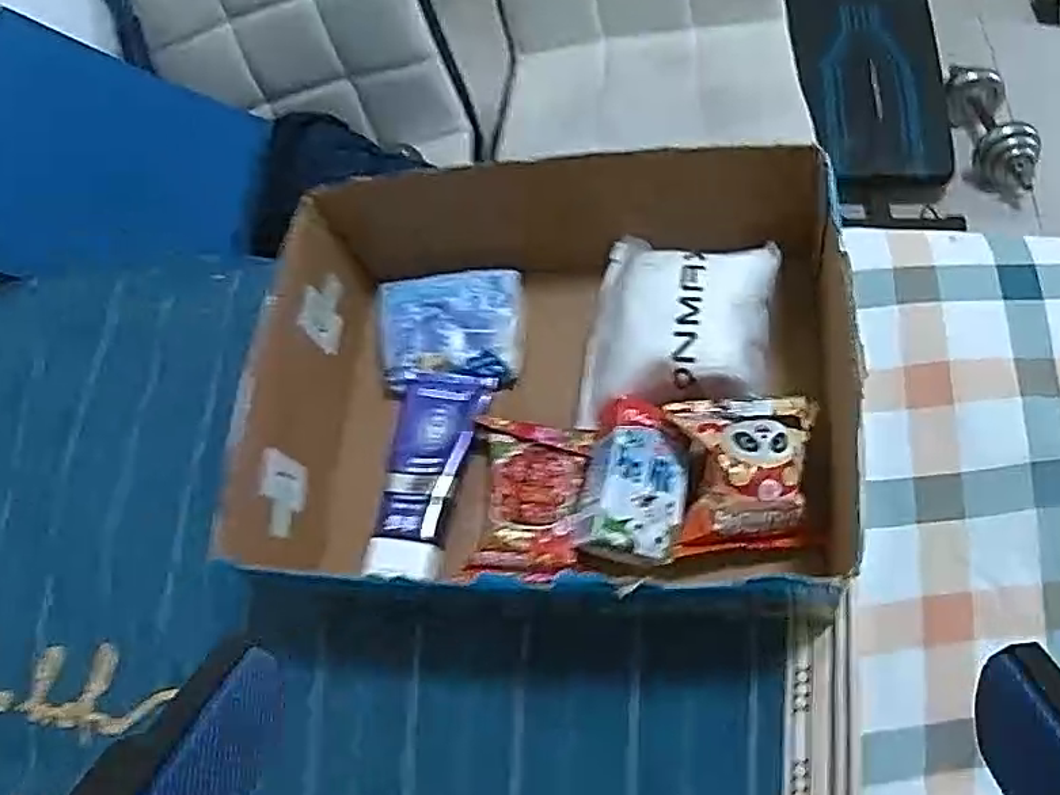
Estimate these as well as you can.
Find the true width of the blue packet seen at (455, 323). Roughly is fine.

7 cm

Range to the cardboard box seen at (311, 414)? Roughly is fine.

54 cm

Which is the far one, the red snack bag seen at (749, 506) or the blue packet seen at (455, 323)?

The blue packet

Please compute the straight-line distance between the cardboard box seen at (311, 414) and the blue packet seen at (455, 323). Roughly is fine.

12 cm

